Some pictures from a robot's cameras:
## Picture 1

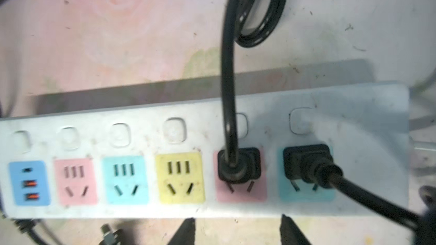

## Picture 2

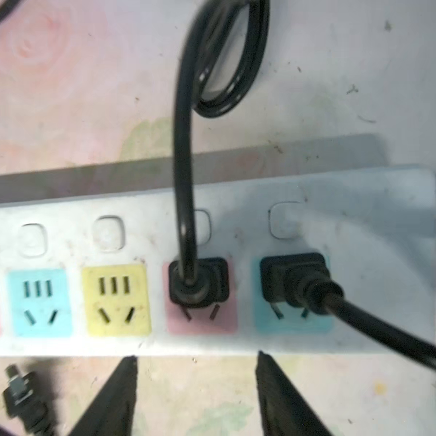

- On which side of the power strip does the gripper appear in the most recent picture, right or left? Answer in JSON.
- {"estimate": "right"}
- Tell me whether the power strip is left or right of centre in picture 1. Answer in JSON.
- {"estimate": "left"}
